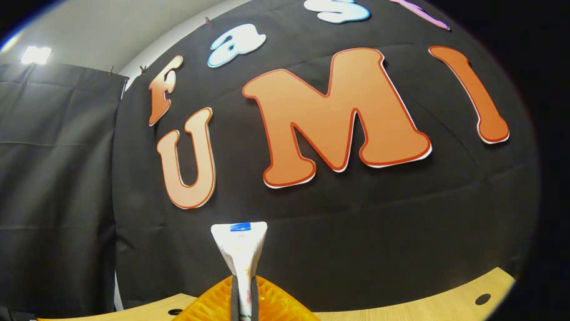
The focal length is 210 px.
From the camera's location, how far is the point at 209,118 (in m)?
0.521

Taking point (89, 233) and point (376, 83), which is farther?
point (89, 233)

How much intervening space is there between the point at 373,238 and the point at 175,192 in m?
0.584

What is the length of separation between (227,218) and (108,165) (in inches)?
28.02

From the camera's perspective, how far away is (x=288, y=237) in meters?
0.414

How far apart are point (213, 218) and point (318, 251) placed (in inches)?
11.60

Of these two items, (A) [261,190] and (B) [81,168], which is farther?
(B) [81,168]

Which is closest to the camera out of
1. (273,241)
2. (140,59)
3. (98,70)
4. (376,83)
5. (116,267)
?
(376,83)

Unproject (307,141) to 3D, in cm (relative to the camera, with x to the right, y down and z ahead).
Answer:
(4.7, -4.5, 41.2)

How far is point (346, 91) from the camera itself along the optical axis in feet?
1.257

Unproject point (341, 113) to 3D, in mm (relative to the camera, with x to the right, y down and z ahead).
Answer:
(117, -109, 384)

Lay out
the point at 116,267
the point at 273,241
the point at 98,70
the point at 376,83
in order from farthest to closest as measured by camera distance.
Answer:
the point at 98,70 > the point at 116,267 > the point at 273,241 > the point at 376,83

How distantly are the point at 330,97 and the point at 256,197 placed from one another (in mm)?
303

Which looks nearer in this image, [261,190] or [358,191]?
[358,191]

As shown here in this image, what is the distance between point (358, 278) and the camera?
1.132 ft

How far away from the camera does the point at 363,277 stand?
0.342 meters

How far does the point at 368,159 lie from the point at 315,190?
0.423 feet

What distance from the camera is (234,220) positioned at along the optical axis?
470mm

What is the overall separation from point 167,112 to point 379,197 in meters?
0.745

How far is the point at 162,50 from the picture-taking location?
882 mm

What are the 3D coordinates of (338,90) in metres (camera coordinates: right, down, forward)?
(0.118, -0.167, 0.390)

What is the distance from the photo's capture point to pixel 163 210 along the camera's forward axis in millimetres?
586

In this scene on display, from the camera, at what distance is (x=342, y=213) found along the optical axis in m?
0.376
